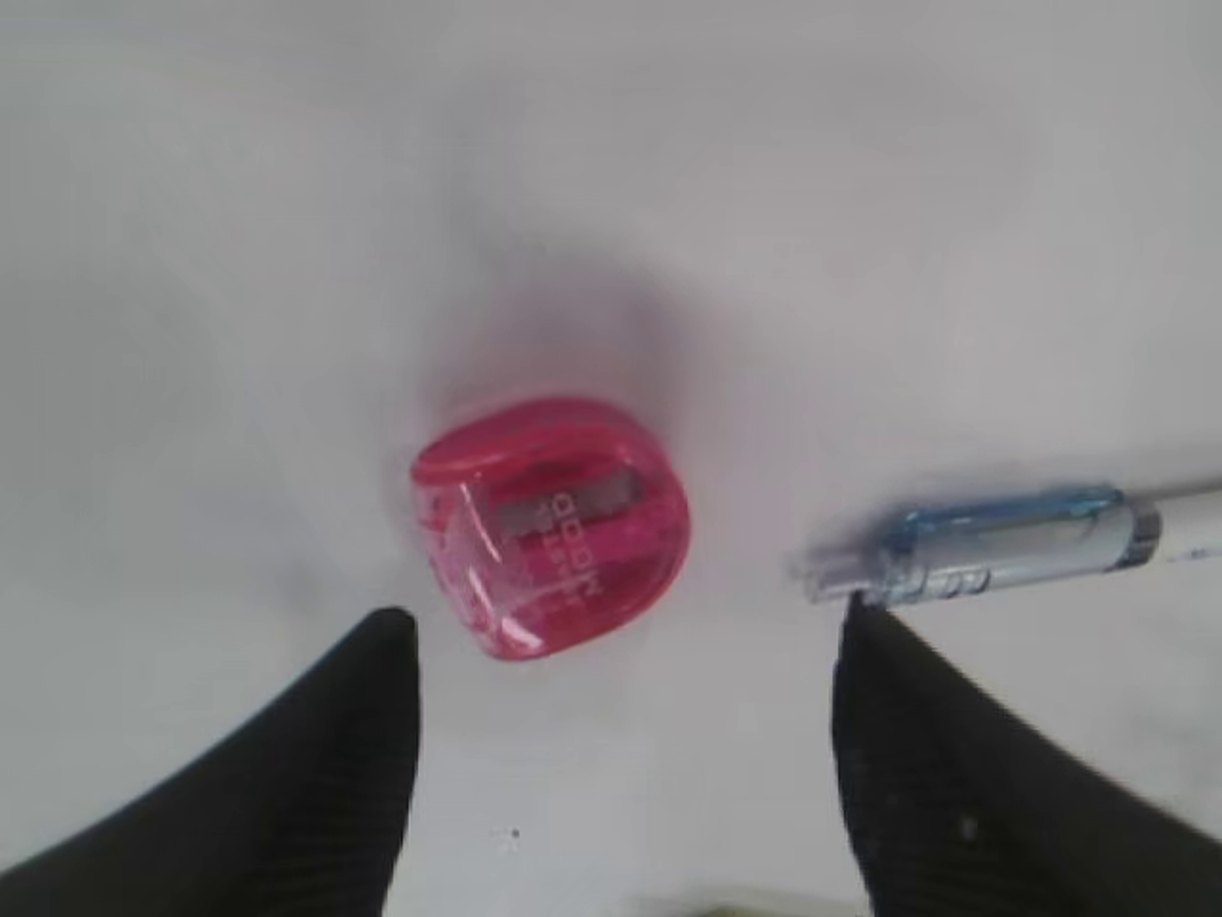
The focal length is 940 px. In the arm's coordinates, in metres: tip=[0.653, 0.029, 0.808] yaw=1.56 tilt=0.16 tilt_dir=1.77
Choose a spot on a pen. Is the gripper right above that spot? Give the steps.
Pen: pixel (1011, 545)
Spot straight below the gripper: (605, 587)
Gap right in the image ≈ 0.072 m
Gap up in the image ≈ -0.003 m
Image right, in the arm's axes = (cos(yaw), sin(yaw)) = (cos(1.56), sin(1.56)) = (0.011, 1.000)
Image up, in the arm's axes = (-sin(yaw), cos(yaw)) = (-1.000, 0.011)
Move = gap right · image right + gap up · image up = 0.072 · (0.011, 1.000) + (-0.003) · (-1.000, 0.011) = (0.004, 0.072) m
Target = tip + move = (0.653, 0.029) + (0.004, 0.072) = (0.657, 0.101) m
Distance to move = √(0.004² + 0.072²) = 0.072 m
Lined up (within 0.02 m)? 0.072 ≥ 0.02, so no
